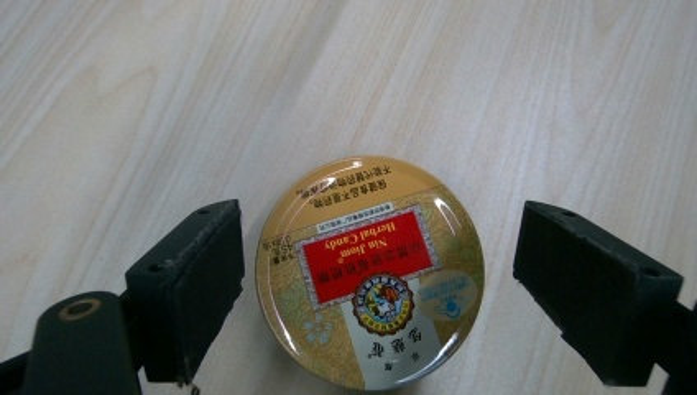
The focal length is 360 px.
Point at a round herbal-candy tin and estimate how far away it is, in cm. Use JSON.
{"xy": [370, 260], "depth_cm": 10.9}
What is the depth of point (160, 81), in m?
0.141
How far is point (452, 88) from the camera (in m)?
0.148
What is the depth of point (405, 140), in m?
0.143
